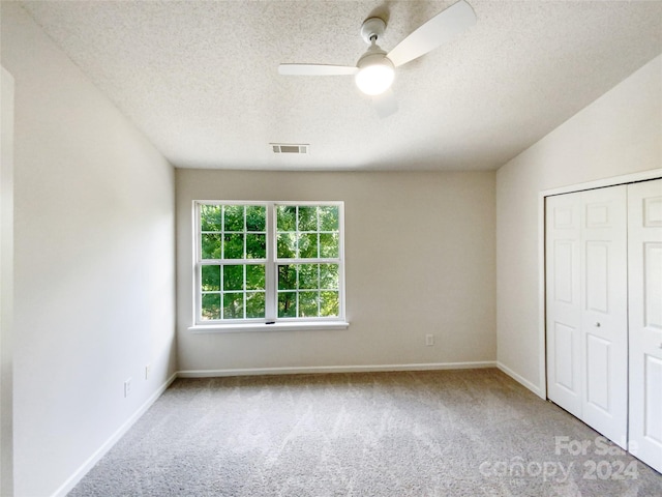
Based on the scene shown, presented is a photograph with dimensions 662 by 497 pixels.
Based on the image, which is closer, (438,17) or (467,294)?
(438,17)

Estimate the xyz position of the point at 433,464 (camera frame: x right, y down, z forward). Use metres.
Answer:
(0.67, 1.41, 1.91)

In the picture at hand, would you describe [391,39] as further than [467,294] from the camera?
No

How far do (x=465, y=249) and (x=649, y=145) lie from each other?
1.71m

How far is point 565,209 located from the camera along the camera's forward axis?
99.3 inches

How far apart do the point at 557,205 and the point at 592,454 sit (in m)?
1.90

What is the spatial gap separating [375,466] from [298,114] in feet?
8.48

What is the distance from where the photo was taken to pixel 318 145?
9.08 ft

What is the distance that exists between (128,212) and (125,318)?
0.83 m

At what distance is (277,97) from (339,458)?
8.43 feet

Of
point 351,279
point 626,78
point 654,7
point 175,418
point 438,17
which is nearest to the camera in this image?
point 438,17

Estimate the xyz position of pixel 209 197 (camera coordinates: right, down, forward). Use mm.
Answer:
(-1339, -564, 3219)

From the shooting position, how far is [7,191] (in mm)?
988

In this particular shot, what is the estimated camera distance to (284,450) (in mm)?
2053

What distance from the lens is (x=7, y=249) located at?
38.7 inches

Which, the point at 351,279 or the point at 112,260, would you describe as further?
the point at 351,279

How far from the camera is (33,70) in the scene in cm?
151

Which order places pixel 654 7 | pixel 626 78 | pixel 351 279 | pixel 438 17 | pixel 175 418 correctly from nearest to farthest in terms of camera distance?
pixel 438 17
pixel 654 7
pixel 626 78
pixel 175 418
pixel 351 279

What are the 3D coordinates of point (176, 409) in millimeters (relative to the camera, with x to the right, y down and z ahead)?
(-1360, 1414, 2568)

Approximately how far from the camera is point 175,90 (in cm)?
204

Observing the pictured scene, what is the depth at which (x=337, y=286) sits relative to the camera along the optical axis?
345 cm

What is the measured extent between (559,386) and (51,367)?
3712 millimetres

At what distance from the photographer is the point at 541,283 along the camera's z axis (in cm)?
275
